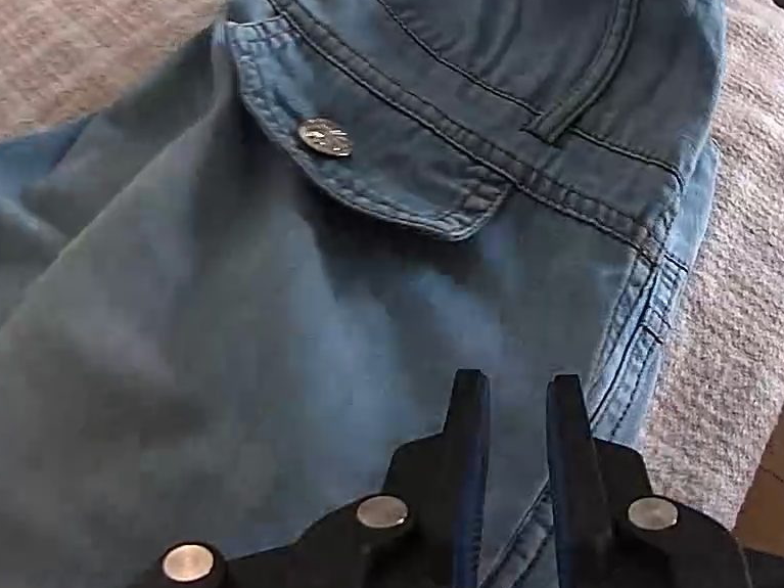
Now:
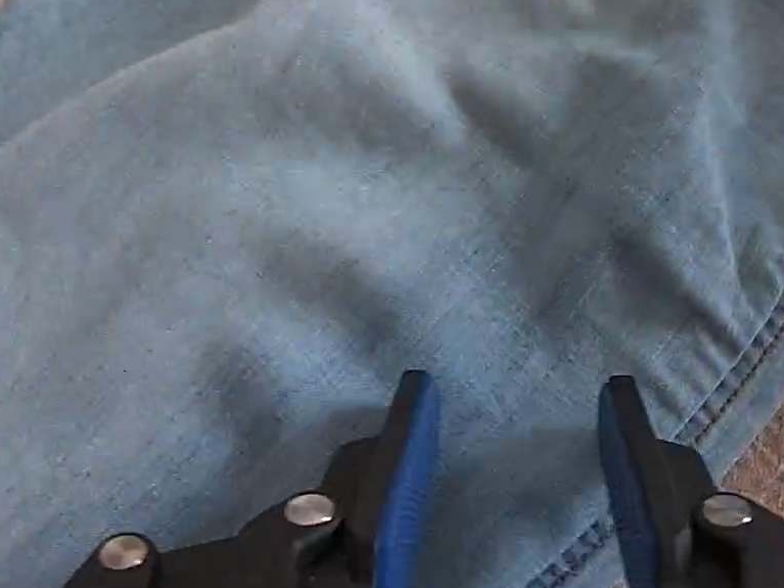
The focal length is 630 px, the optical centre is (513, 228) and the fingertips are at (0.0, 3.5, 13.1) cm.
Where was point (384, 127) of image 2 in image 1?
[42, 561]
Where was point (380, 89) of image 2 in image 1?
[26, 532]
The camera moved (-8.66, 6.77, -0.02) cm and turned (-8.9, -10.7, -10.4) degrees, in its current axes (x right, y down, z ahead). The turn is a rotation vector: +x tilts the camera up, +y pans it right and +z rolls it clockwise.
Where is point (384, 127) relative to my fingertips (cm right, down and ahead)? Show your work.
In image 1: (42, 561)
Lens distortion: too large to triangulate
Depth by eye ~ 13.6 cm
Right of the camera = (x - centre x) * depth / focal length = (384 - 513) * 13.6 / 630 = -2.8 cm
Down from the camera = (y - centre y) * depth / focal length = (127 - 228) * 13.6 / 630 = -2.2 cm
Offset = (right, down, depth) - fingertips = (-2.8, -2.2, 13.6) - (0.0, 3.5, 13.1) = (-2.8, -5.7, 0.5) cm
Would the fingertips close on that exact spot? no
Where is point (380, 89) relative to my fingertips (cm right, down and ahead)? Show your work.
In image 1: (26, 532)
Lens distortion: too large to triangulate
Depth by eye ~ 13.8 cm
Right of the camera ~ -3.0 cm
Down from the camera ~ -3.2 cm
Offset = (right, down, depth) - fingertips = (-3.0, -3.2, 13.8) - (0.0, 3.5, 13.1) = (-3.0, -6.7, 0.7) cm
Would the fingertips close on that exact spot? no
